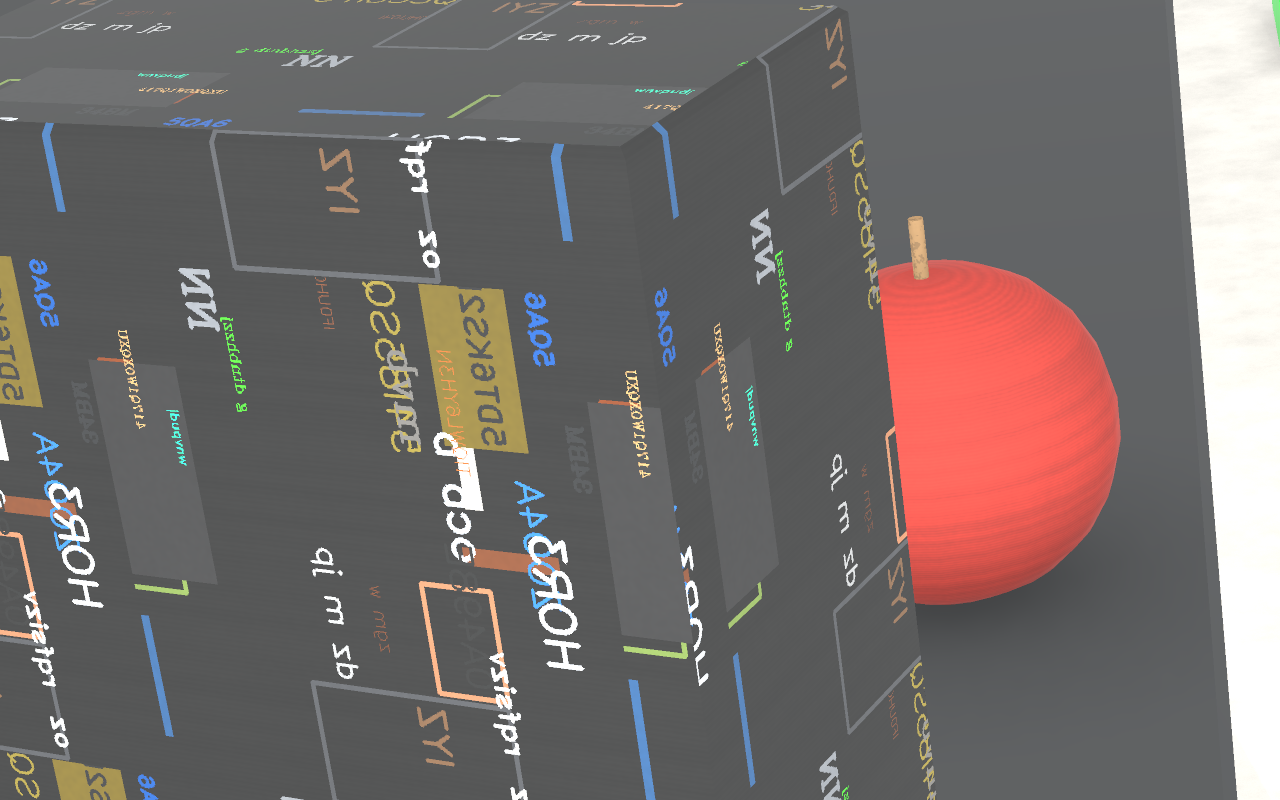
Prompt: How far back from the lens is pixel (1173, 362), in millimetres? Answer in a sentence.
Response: As far as I can tell, pixel (1173, 362) is 648 mm from the camera.

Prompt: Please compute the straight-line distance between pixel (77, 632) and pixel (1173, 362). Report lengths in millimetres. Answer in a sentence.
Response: In the real scene, pixel (77, 632) and pixel (1173, 362) are separated by 377 mm, point to point.

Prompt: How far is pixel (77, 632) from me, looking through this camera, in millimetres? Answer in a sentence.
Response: The depth of pixel (77, 632) is 305 mm.

